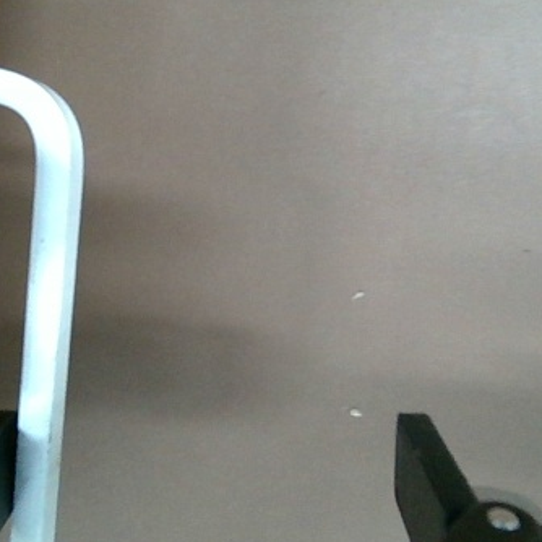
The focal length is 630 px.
Input: left or right for the handle seen at (51, 299)
Output: left
Input: Quick one: depth of the handle seen at (51, 299)?
Output: 13.5 centimetres
Input: wrist camera: gripper needs up or down to point at the handle seen at (51, 299)?
Output: up
